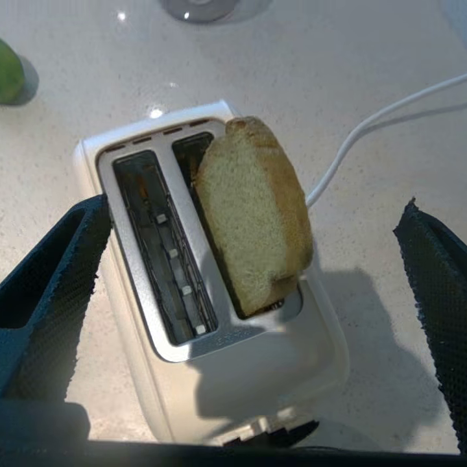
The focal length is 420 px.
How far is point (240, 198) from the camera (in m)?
0.226
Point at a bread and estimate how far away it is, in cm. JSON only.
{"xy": [252, 215], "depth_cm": 21.8}
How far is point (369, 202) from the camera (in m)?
0.458
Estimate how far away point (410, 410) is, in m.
0.386
